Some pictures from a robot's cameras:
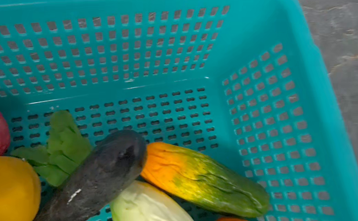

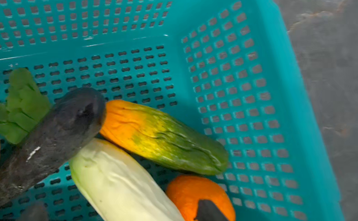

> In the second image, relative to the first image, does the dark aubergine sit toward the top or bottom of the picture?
top
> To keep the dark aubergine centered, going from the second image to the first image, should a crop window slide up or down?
down
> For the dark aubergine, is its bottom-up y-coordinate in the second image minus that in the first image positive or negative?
positive
